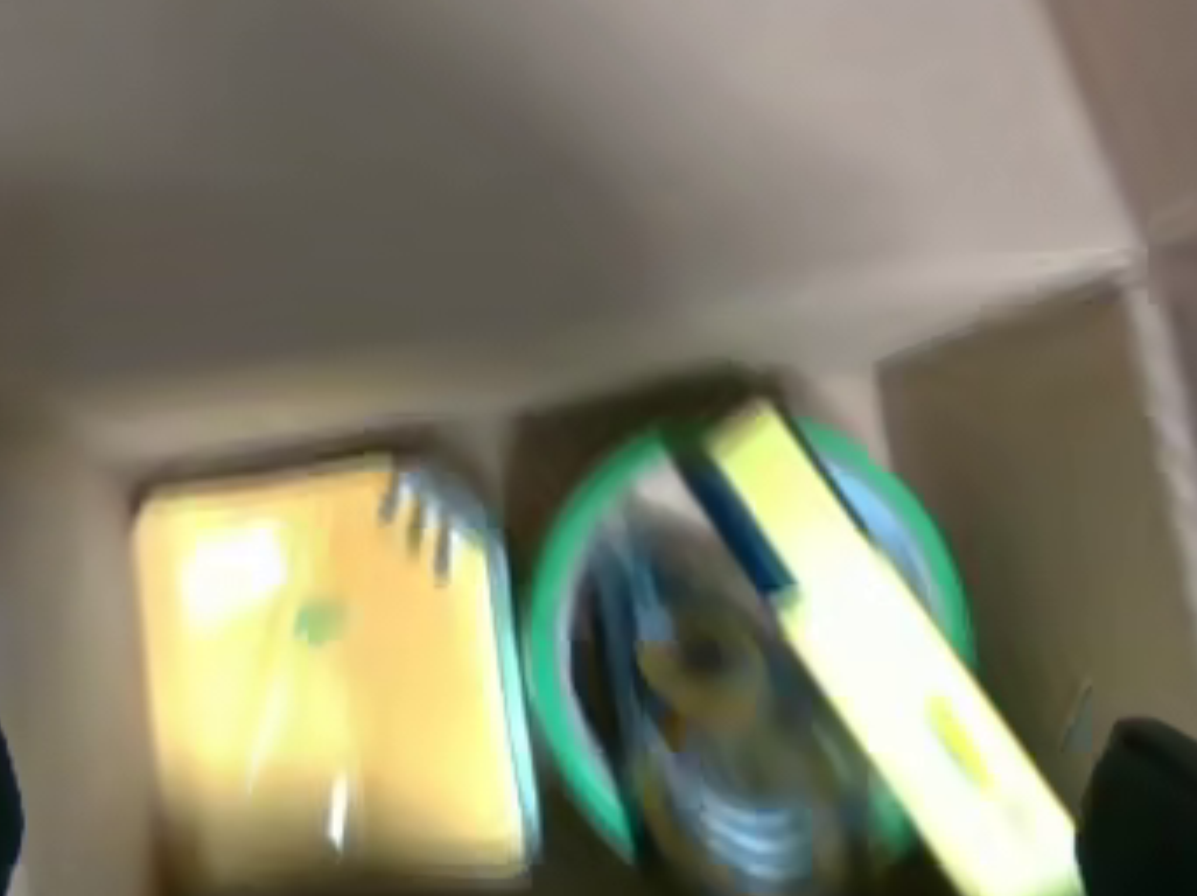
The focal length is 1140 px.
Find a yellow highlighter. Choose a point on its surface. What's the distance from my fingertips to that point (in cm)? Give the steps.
Where the fingertips would meet: at (529, 779), depth ~ 9.5 cm
Yellow highlighter: at (862, 635), depth ~ 21.2 cm
Ahead = object depth - fingertip depth = 21.2 - 9.5 = 11.7 cm
Right of the fingertips ~ 6.1 cm
Down from the fingertips ~ 1.5 cm
Total distance = sqrt(ahead**2 + right**2 + down**2) = sqrt(11.7**2 + 6.1**2 + 1.5**2) = 13.3 cm
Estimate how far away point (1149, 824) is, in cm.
8.5
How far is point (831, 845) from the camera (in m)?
0.212
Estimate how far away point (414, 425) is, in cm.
25.5
